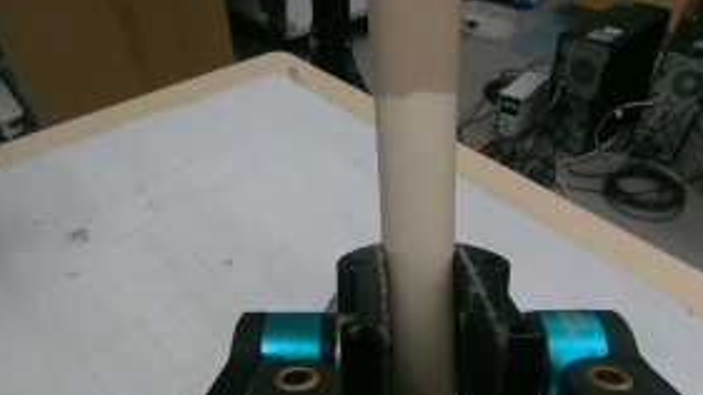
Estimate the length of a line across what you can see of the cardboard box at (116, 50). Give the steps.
Physical size: about 72.8 cm
Edges: (3, 50), (231, 50)
Apparent size = 231 - 3 = 228 px
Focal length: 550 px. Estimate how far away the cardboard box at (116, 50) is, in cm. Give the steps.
Depth = focal length * physical size / apparent size = 550 * 72.8 / 228 = 175.6 cm
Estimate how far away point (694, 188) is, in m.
1.595
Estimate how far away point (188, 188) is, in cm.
56.2
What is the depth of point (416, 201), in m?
0.092
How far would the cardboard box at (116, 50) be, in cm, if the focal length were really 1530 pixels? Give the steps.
Depth = focal length * physical size / apparent size = 1530 * 72.8 / 228 = 488.5 cm
